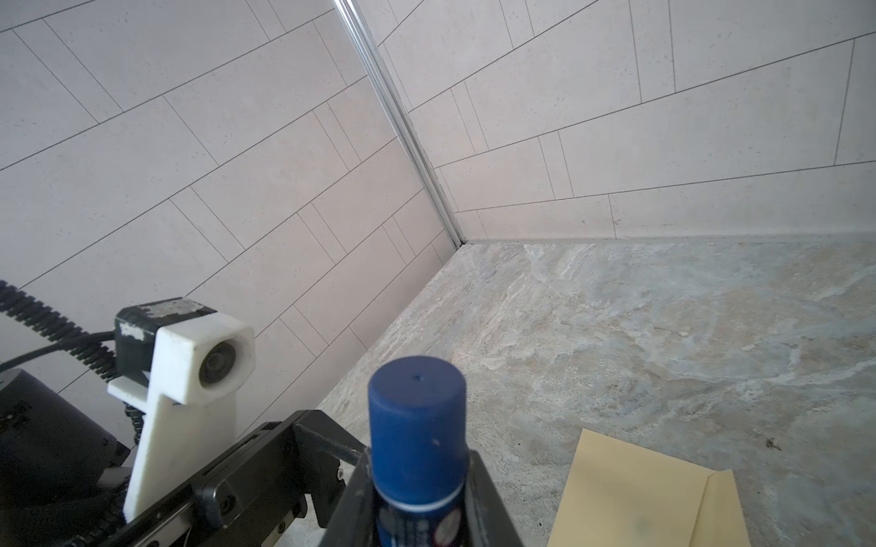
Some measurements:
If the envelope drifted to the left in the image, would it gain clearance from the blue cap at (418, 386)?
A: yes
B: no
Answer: B
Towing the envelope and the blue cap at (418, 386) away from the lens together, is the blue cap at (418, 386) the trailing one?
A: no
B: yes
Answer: B
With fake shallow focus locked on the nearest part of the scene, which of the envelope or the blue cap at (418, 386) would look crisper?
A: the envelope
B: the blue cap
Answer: B
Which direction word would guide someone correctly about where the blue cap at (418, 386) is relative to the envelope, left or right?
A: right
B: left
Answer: B
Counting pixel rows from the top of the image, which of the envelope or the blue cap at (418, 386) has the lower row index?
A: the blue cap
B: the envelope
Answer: A
